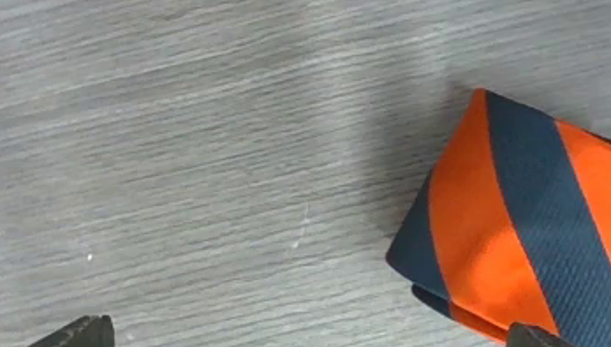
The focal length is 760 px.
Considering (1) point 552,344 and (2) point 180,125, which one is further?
(2) point 180,125

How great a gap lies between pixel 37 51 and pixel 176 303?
0.092 m

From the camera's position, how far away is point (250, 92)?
0.245 meters

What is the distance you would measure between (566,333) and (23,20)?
185 millimetres

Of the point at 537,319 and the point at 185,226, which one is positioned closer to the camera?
the point at 537,319

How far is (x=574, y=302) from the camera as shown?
19.5 cm

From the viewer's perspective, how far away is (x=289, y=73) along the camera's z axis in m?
0.244

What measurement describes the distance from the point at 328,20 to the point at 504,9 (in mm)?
55

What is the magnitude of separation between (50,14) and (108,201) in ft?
0.198

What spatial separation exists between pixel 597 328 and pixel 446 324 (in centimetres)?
7.0

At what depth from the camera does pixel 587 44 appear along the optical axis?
24.5 cm

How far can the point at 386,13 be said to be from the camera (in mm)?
242

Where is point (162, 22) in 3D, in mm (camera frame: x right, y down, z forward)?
(-44, -46, 242)

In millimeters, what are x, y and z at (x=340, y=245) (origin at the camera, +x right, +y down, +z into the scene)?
(12, 24, 253)

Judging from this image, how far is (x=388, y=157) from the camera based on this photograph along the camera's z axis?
24.9 cm

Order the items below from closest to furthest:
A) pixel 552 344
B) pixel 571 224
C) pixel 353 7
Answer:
pixel 552 344 < pixel 571 224 < pixel 353 7

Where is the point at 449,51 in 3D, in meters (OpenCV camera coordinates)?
(0.046, -0.038, 0.244)

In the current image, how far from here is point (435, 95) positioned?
246 mm

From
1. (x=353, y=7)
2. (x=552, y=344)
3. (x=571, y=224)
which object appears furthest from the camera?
(x=353, y=7)

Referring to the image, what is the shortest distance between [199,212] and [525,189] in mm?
106

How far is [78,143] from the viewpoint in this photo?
0.808 feet

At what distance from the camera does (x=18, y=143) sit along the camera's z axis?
0.807 feet
